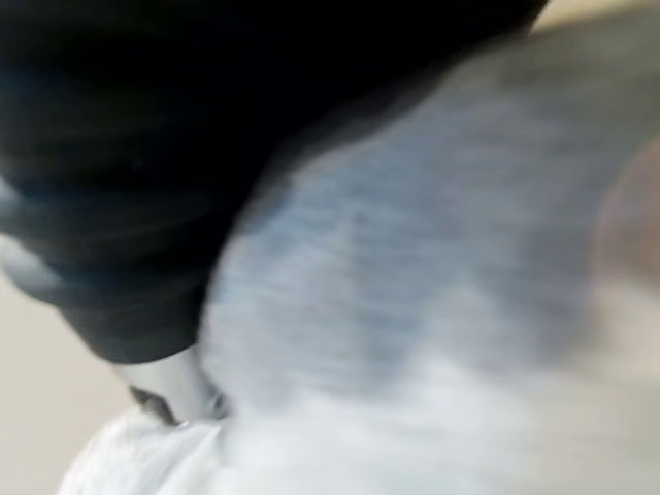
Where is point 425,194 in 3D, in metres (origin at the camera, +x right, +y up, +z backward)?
(0.015, 0.010, -0.046)

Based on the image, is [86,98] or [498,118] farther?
[498,118]

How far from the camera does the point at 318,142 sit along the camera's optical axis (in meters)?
0.050

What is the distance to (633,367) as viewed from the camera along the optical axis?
34mm

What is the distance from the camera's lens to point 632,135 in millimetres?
45

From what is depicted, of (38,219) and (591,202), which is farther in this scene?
(591,202)

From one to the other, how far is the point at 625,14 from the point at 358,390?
7.9 cm

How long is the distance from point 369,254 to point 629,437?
0.120ft

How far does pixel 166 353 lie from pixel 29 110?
0.153 ft

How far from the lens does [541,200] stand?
71 mm

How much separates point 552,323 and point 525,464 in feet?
0.057

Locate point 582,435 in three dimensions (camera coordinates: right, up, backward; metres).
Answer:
(0.030, -0.020, -0.035)

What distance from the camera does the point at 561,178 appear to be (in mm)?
70

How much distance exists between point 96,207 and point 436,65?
5.3 cm

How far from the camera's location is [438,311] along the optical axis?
44 millimetres

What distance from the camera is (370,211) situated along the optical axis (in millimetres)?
48

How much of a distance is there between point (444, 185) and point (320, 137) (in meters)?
0.021

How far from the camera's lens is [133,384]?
0.068 metres

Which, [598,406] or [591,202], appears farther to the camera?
[591,202]

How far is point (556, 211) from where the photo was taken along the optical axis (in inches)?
2.76

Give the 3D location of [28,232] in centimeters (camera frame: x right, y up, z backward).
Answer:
(-4.2, 0.4, -4.3)
